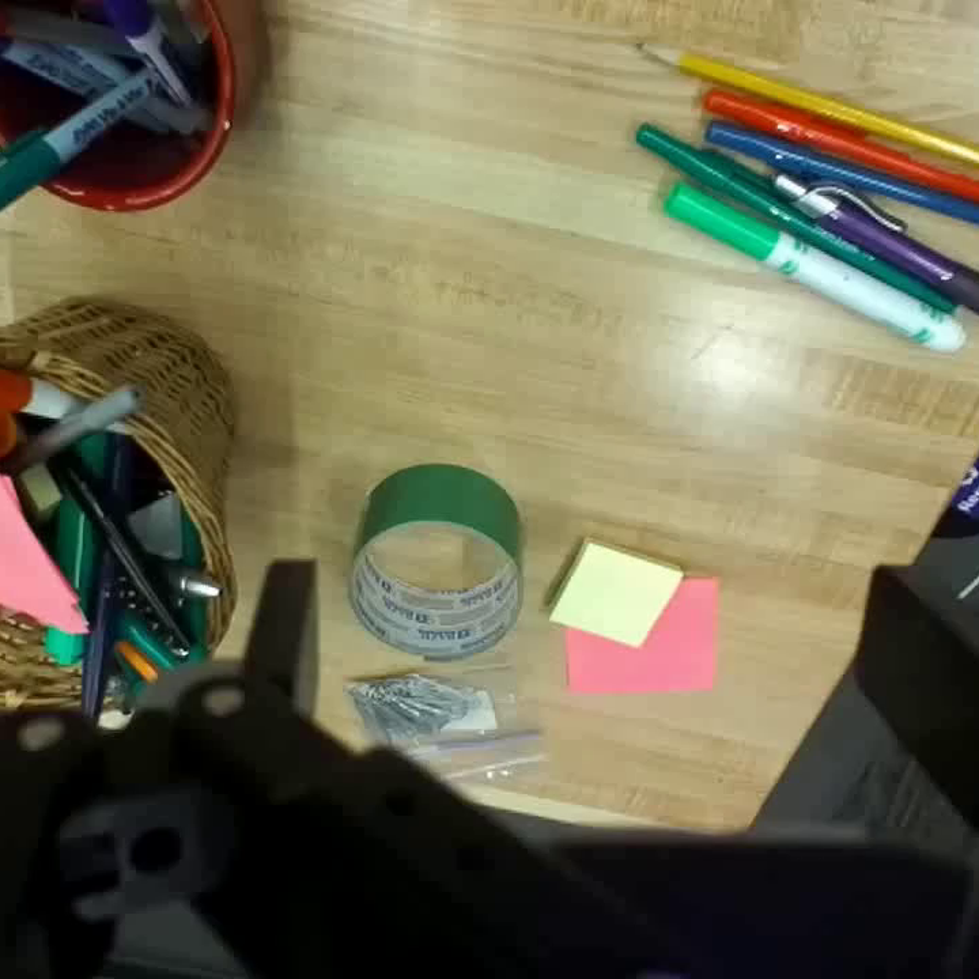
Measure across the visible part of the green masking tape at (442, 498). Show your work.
Actual size ≈ 9.6 cm
Opposite edges: (435, 465), (435, 658)
Size in the image = 658 - 465 = 193 px
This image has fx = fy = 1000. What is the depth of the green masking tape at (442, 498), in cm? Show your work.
Depth = focal length * actual size / size in the image = 1000 * 9.6 / 193 = 49.7 cm
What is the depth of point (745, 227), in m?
0.392
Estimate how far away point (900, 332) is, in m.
0.414
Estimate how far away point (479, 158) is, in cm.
39.8
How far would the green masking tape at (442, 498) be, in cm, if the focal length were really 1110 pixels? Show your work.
Depth = focal length * actual size / size in the image = 1110 * 9.6 / 193 = 55.2 cm
